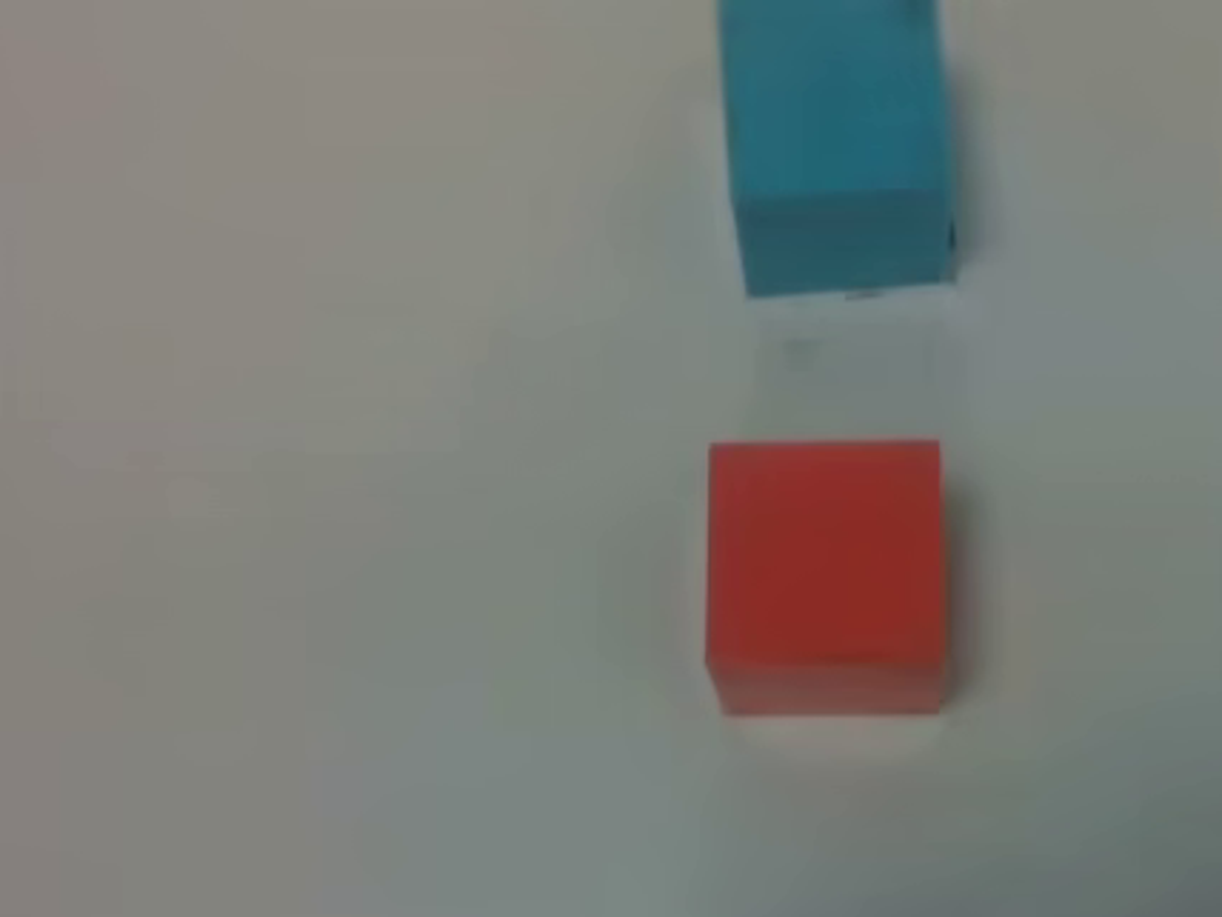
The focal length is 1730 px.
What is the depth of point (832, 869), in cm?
31.5
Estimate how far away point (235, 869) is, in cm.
31.4
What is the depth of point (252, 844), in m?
0.315
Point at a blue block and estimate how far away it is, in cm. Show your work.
Location: (837, 92)
Edges: (730, 149), (949, 135)
Span in the image = sqrt((949 - 730)**2 + (149 - 135)**2) = 219 px
Real span ~ 4.0 cm
Depth = focal length * real span / span in the image = 1730 * 4.0 / 219 = 31.6 cm
